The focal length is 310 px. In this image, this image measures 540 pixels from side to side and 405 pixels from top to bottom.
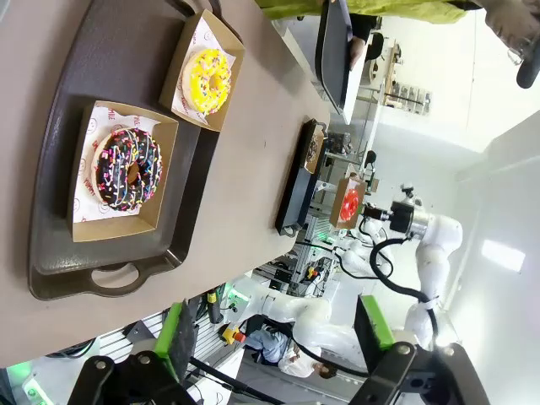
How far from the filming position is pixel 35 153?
231 millimetres

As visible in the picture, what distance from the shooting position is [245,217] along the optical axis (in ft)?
2.40

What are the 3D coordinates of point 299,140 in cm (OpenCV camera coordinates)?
(9.2, -20.3, 92.3)

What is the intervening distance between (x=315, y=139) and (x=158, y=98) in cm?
67.4

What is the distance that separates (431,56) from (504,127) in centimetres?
164.0

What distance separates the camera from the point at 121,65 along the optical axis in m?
0.29

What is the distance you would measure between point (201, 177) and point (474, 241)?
3913mm

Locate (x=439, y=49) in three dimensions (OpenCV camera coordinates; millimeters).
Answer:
(2758, -2546, 3949)

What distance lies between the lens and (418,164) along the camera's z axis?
455.0 centimetres

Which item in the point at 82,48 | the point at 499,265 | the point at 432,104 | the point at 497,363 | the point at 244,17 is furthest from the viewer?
the point at 432,104

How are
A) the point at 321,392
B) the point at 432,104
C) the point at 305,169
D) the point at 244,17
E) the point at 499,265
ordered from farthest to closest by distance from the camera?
1. the point at 432,104
2. the point at 321,392
3. the point at 499,265
4. the point at 305,169
5. the point at 244,17

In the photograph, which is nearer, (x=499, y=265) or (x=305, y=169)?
(x=305, y=169)

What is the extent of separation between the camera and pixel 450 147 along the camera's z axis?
381.4 cm

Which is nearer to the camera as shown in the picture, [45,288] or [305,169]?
[45,288]

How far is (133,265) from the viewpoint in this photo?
407 mm

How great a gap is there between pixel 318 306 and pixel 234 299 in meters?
0.33

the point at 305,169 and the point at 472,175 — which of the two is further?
the point at 472,175

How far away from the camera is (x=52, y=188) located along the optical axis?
259 millimetres

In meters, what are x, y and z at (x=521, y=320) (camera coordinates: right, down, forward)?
(1.970, 0.888, 1.662)

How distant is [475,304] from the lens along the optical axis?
8.719ft

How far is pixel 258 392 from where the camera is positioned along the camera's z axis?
752 millimetres

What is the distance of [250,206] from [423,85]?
4.72m

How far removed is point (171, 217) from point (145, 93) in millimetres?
203
